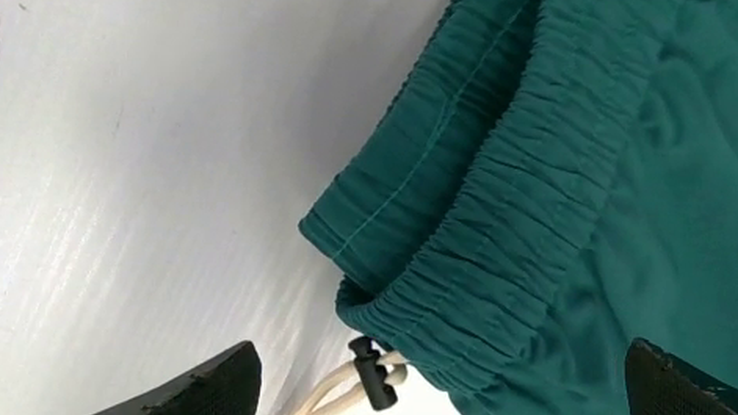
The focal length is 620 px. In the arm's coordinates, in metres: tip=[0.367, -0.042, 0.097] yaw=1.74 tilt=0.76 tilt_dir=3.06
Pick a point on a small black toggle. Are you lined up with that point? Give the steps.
Small black toggle: at (372, 373)
Spot straight below the gripper: (401, 318)
Error right in the image: about -0.007 m
Error up in the image: about -0.021 m
Image right, in the arm's axes = (cos(yaw), sin(yaw)) = (cos(1.74), sin(1.74)) = (-0.168, 0.986)
Image up, in the arm's axes = (-sin(yaw), cos(yaw)) = (-0.986, -0.168)
Move = error right * image right + error up * image up = -0.007 * (-0.168, 0.986) + (-0.021) * (-0.986, -0.168) = (0.022, -0.003) m
Target = tip + move = (0.367, -0.042) + (0.022, -0.003) = (0.389, -0.045) m
Distance to move = sqrt(0.022^2 + (-0.003)^2) = 0.022 m
Lined up (within 0.02 m)? 0.022 >= 0.02, so no
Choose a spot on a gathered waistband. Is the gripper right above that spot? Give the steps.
Gathered waistband: at (520, 201)
Spot straight below the gripper: (401, 318)
Error right in the image: about 0.036 m
Error up in the image: about 0.035 m
Image right, in the arm's axes = (cos(yaw), sin(yaw)) = (cos(1.74), sin(1.74)) = (-0.168, 0.986)
Image up, in the arm's axes = (-sin(yaw), cos(yaw)) = (-0.986, -0.168)
Move = error right * image right + error up * image up = 0.036 * (-0.168, 0.986) + 0.035 * (-0.986, -0.168) = (-0.041, 0.030) m
Target = tip + move = (0.367, -0.042) + (-0.041, 0.030) = (0.326, -0.012) m
Distance to move = sqrt((-0.041)^2 + 0.030^2) = 0.051 m
Lined up (within 0.02 m)? 0.051 >= 0.02, so no
